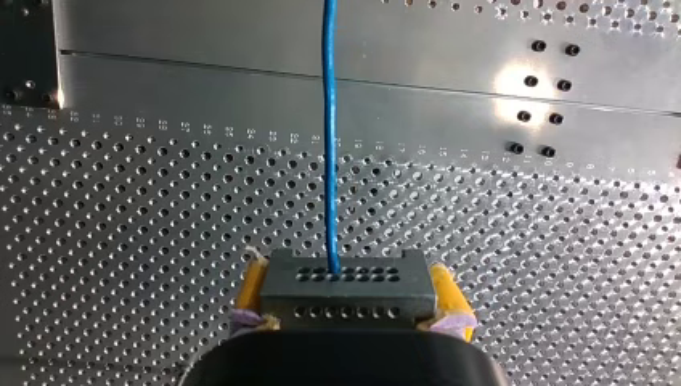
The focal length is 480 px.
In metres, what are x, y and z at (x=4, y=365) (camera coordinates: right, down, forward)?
(-0.365, 0.172, 0.520)

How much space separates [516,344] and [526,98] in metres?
0.26

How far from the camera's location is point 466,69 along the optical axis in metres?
0.43

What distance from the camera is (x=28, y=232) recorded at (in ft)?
1.55

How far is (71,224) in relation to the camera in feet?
1.54

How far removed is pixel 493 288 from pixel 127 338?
1.266 ft

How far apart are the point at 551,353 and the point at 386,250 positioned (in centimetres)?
21.7

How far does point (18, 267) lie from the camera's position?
19.06 inches

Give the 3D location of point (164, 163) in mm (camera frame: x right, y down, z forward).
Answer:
(-166, -40, 453)

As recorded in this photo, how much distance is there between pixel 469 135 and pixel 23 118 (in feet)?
1.34

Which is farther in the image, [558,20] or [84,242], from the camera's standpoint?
[84,242]

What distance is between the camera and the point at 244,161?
45.4cm

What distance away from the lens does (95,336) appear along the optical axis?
509 millimetres

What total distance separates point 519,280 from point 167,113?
38.0 cm

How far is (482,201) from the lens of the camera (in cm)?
46.8

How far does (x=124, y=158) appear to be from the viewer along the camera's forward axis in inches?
17.77

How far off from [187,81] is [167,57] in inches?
0.99

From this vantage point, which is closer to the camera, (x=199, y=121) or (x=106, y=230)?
(x=199, y=121)

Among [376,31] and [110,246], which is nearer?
[376,31]

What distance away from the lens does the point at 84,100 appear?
435mm

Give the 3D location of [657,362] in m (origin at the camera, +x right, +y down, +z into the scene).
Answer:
(0.343, 0.170, 0.527)
